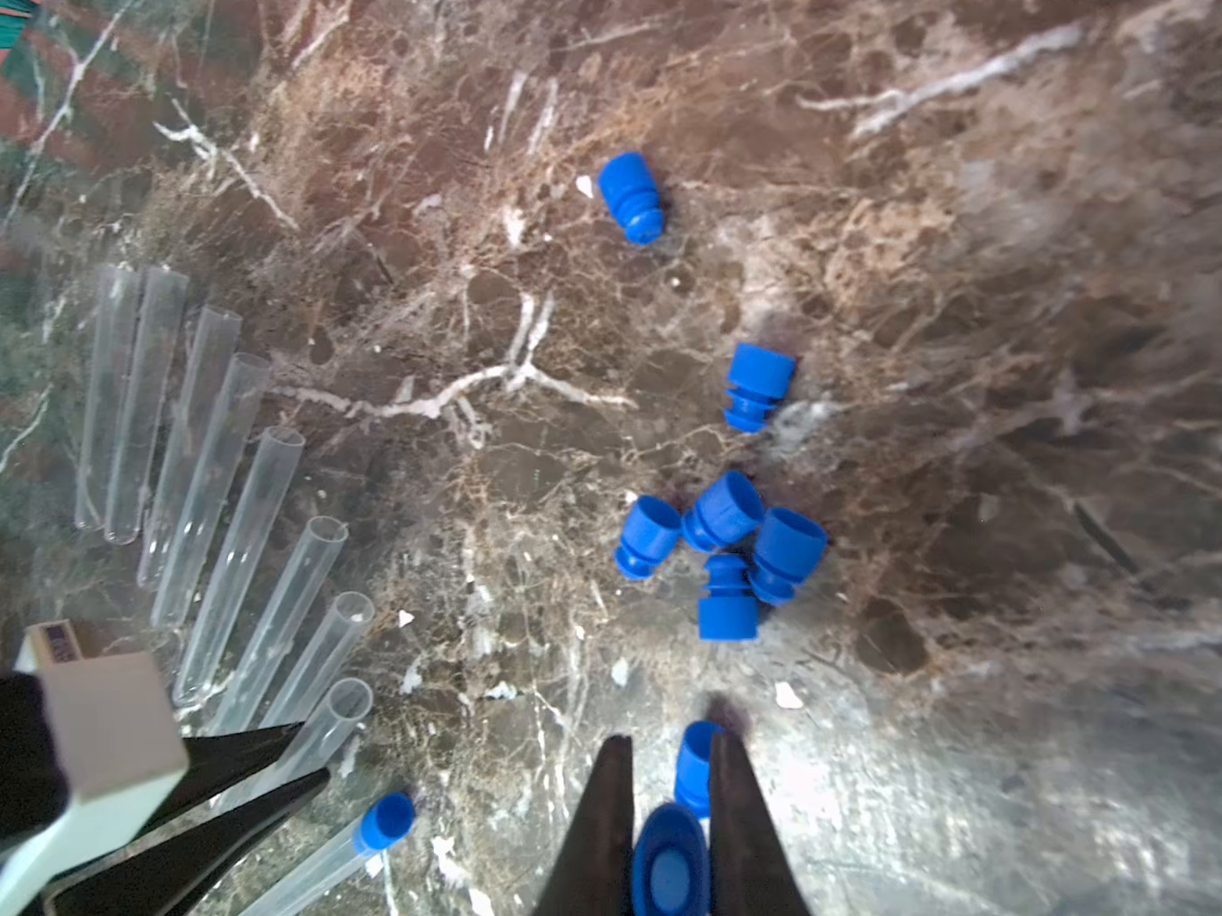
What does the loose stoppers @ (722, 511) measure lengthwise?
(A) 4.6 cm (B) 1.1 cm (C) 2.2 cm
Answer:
C
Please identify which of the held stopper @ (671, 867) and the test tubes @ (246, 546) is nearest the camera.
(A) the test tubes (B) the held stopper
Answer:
B
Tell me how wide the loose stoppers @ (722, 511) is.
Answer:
1.5 cm.
